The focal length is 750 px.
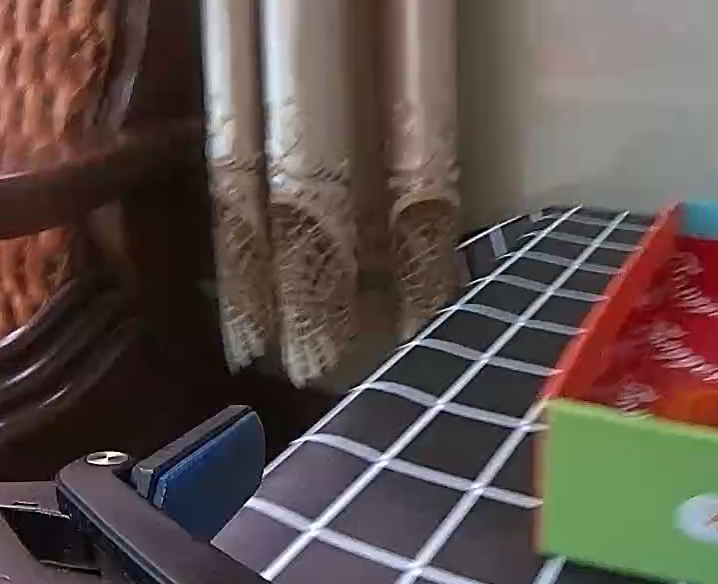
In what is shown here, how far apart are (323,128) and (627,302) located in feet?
1.106

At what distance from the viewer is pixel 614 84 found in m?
0.583

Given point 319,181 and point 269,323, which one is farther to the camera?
point 269,323

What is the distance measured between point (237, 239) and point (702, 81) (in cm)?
40.6

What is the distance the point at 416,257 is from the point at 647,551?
1.479 ft

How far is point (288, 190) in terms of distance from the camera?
0.581 m

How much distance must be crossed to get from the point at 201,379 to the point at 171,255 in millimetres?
127

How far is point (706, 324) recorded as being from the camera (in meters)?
0.369

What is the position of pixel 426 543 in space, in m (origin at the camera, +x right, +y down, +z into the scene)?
(0.020, 0.085, 0.240)

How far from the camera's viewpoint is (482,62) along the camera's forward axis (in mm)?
641

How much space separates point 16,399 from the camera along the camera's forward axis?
0.592m

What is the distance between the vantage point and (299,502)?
266 mm

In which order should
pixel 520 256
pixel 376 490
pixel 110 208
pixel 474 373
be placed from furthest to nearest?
pixel 110 208, pixel 520 256, pixel 474 373, pixel 376 490

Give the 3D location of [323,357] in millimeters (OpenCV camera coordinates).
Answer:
(-31, 55, 623)

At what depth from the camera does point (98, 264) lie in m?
0.680

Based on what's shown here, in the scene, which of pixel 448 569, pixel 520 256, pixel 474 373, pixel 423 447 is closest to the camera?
pixel 448 569

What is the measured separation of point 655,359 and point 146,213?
0.472m

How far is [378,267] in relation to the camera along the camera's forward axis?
65.9cm

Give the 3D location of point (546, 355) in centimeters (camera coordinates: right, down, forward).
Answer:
(9.1, 3.2, 35.5)

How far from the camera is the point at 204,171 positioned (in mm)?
669

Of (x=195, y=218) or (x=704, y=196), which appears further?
(x=195, y=218)

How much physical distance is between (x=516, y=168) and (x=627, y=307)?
1.250 ft

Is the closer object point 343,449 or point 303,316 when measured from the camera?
point 343,449
